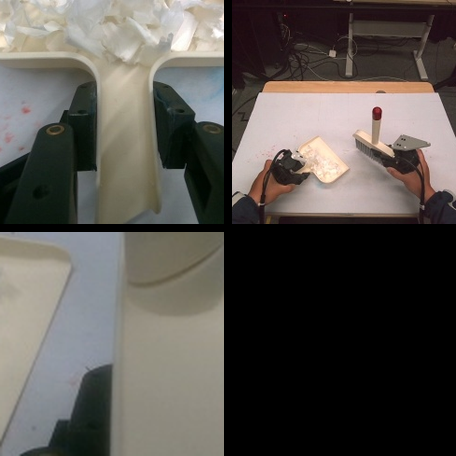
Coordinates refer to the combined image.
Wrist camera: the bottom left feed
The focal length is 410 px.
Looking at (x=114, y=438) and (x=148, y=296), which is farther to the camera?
(x=148, y=296)

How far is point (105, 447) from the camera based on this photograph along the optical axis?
8.1cm

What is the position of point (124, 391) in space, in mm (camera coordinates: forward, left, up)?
(86, -3, -10)

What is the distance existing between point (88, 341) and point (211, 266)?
0.513 ft

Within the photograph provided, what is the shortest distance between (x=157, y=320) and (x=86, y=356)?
141 mm

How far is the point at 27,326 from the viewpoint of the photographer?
0.268 metres

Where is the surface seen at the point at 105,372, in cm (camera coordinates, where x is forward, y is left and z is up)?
(10.8, 0.2, -0.8)

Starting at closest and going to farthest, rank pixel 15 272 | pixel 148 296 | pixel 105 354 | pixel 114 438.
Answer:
pixel 114 438 → pixel 148 296 → pixel 105 354 → pixel 15 272

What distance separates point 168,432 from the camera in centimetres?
7.7

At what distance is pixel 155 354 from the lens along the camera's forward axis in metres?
0.094

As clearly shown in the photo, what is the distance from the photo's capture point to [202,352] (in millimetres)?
94

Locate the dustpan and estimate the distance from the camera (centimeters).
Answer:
(12, 320), 27.2 centimeters

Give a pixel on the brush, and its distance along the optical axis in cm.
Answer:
[198, 443], 7.4 cm

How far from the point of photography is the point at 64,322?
0.271 meters

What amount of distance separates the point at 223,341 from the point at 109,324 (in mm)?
175

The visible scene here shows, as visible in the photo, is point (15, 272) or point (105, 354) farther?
point (15, 272)

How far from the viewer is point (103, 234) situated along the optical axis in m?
0.362

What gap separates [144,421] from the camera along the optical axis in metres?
0.080

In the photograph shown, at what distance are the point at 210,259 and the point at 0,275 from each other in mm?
235
